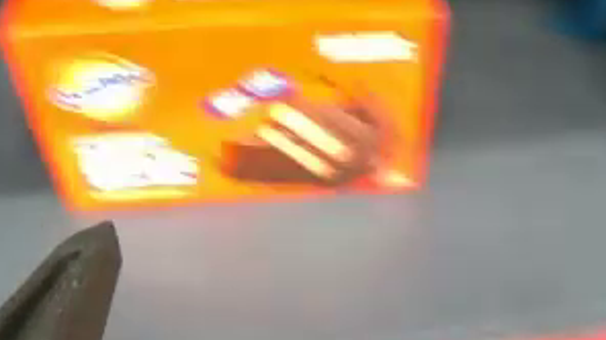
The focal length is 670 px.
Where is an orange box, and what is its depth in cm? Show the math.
Pixel: (220, 87)
Edges: (22, 96), (437, 77)
Size in pixels = √((437 - 22)² + (96 - 77)²) = 415 px
Real size ≈ 18.0 cm
Distance = focal length × real size / size in pixels = 670 × 18.0 / 415 = 29.1 cm
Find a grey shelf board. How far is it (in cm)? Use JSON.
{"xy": [480, 261], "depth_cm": 32.1}
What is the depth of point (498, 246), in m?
0.33
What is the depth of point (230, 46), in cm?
27.8
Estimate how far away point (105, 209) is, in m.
0.34
